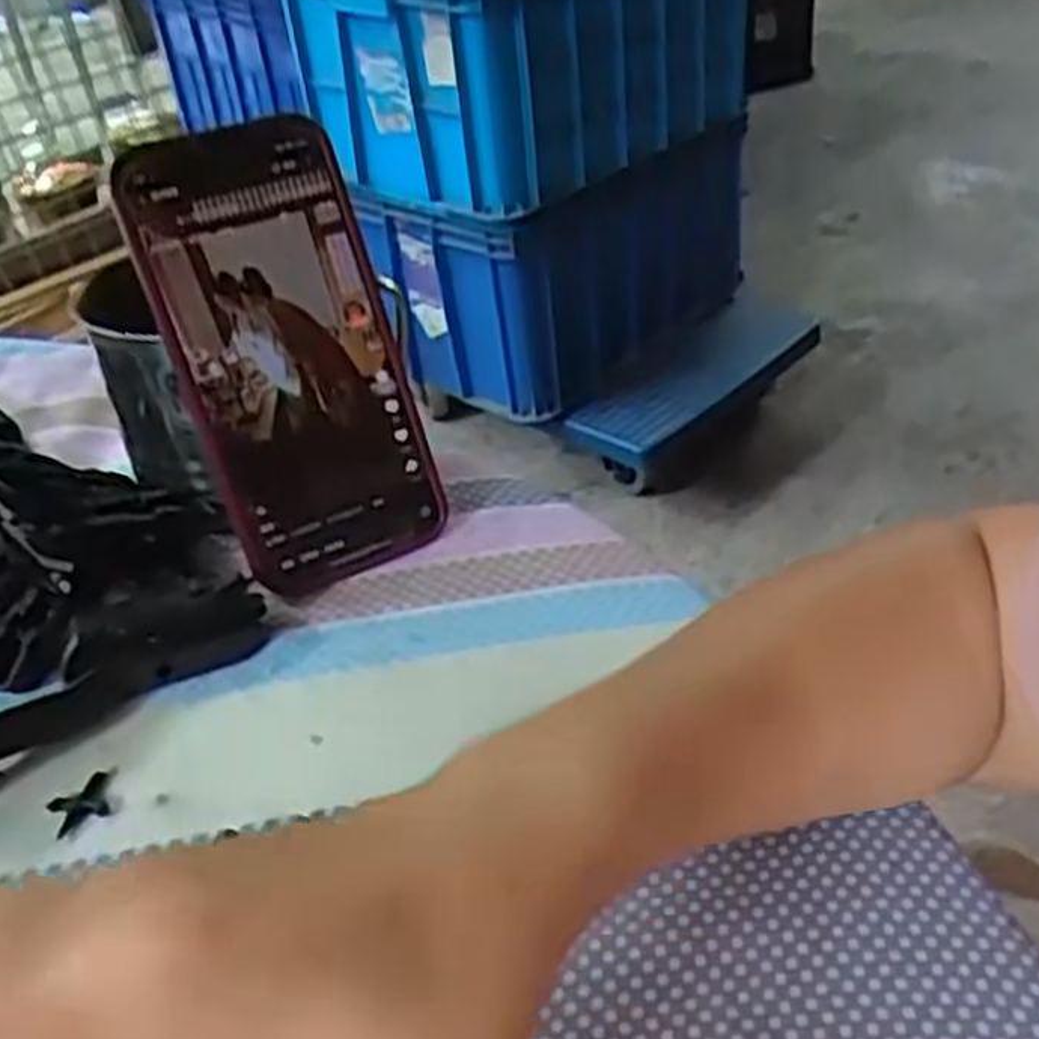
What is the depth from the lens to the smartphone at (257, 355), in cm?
42.1
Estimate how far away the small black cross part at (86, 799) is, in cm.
35.4
